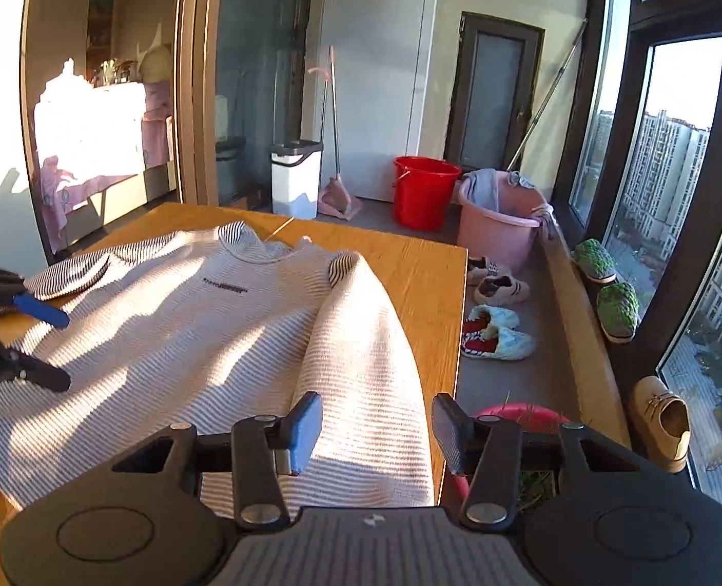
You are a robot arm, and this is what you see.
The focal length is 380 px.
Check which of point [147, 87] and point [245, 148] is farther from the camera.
Point [245, 148]
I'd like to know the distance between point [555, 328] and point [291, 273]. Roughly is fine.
116 centimetres
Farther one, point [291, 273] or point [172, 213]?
Point [172, 213]
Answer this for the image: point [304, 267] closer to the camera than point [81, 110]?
Yes
